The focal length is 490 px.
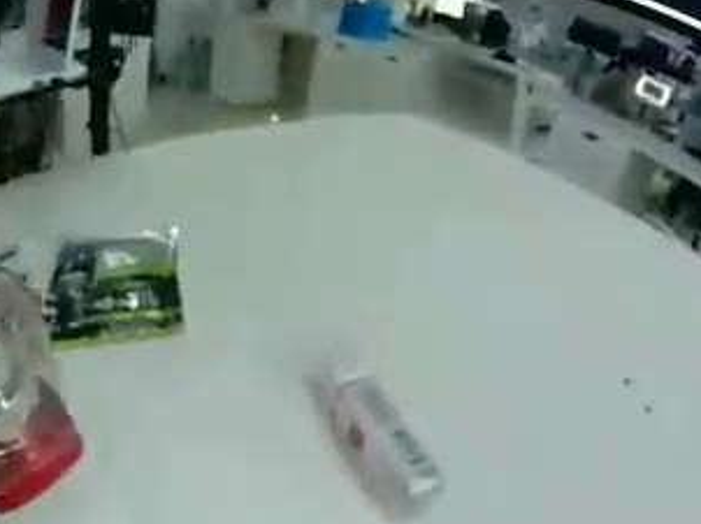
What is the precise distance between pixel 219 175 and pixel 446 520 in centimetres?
50.1

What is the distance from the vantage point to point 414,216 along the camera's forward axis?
59.1cm

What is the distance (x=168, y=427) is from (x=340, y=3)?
10.755ft

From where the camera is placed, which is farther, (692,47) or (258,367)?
(692,47)

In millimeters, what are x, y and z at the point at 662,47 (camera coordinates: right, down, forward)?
(2846, -2231, 3703)

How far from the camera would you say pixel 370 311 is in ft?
1.320

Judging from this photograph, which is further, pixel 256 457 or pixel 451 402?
pixel 451 402

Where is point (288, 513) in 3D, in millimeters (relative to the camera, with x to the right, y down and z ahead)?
(-34, 130, 232)

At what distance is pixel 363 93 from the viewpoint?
2685mm

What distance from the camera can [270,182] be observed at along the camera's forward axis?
608 mm

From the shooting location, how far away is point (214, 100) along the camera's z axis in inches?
147.01

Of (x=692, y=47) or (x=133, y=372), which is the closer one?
(x=133, y=372)

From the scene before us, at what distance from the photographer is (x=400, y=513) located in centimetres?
24.1

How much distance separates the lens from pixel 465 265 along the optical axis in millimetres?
508

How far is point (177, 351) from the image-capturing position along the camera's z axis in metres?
0.325

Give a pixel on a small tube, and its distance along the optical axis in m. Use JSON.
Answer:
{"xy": [381, 437], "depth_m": 0.255}

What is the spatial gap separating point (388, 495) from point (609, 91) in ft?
15.208

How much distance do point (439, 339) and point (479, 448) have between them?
0.364 feet
